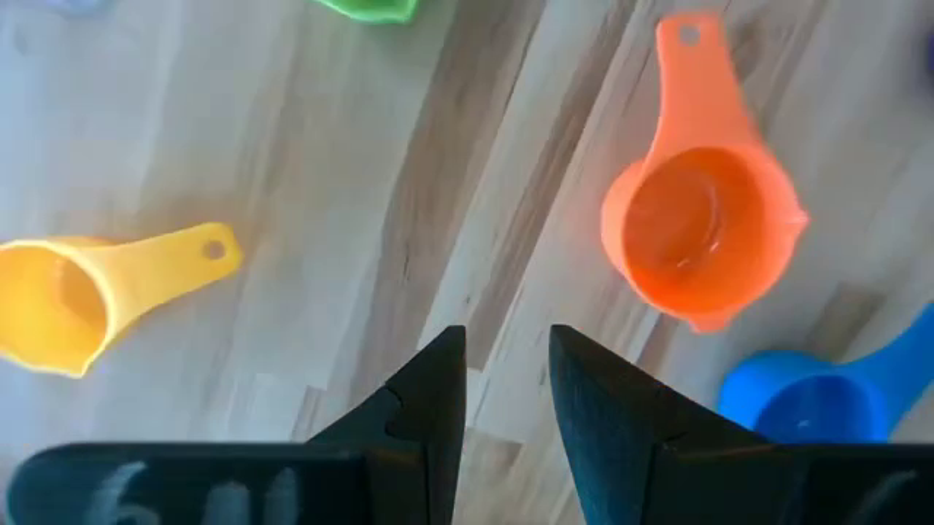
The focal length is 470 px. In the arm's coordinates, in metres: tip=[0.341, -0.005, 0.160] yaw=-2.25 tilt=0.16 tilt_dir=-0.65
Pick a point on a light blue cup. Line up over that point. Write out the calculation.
Light blue cup: at (803, 400)
Where the gripper would land: (489, 244)
Offset right in the image: about 0.196 m
Offset up in the image: about -0.100 m
Image right, in the arm's axes = (cos(yaw), sin(yaw)) = (cos(-2.25), sin(-2.25)) = (-0.628, -0.778)
Image up, in the arm's axes = (-sin(yaw), cos(yaw)) = (0.778, -0.628)
Move = offset right * image right + offset up * image up = 0.196 * (-0.628, -0.778) + (-0.100) * (0.778, -0.628) = (-0.201, -0.090) m
Target = tip + move = (0.341, -0.005) + (-0.201, -0.090) = (0.140, -0.095) m
Distance to move = sqrt((-0.201)^2 + (-0.090)^2) = 0.220 m
Lined up already (within 0.02 m)? 0.220 >= 0.02, so no
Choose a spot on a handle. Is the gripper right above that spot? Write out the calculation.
Handle: at (161, 267)
Where the gripper would land: (489, 244)
Offset right in the image: about -0.169 m
Offset up in the image: about -0.005 m
Image right, in the arm's axes = (cos(yaw), sin(yaw)) = (cos(-2.25), sin(-2.25)) = (-0.628, -0.778)
Image up, in the arm's axes = (-sin(yaw), cos(yaw)) = (0.778, -0.628)
Move = offset right * image right + offset up * image up = -0.169 * (-0.628, -0.778) + (-0.005) * (0.778, -0.628) = (0.102, 0.135) m
Target = tip + move = (0.341, -0.005) + (0.102, 0.135) = (0.443, 0.130) m
Distance to move = sqrt(0.102^2 + 0.135^2) = 0.169 m
Lined up (within 0.02 m)? 0.169 >= 0.02, so no
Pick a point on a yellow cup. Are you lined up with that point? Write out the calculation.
Yellow cup: at (108, 283)
Where the gripper would land: (489, 244)
Offset right in the image: about -0.193 m
Offset up in the image: about -0.012 m
Image right, in the arm's axes = (cos(yaw), sin(yaw)) = (cos(-2.25), sin(-2.25)) = (-0.628, -0.778)
Image up, in the arm's axes = (-sin(yaw), cos(yaw)) = (0.778, -0.628)
Move = offset right * image right + offset up * image up = -0.193 * (-0.628, -0.778) + (-0.012) * (0.778, -0.628) = (0.112, 0.158) m
Target = tip + move = (0.341, -0.005) + (0.112, 0.158) = (0.453, 0.153) m
Distance to move = sqrt(0.112^2 + 0.158^2) = 0.194 m
Lined up (within 0.02 m)? 0.194 >= 0.02, so no
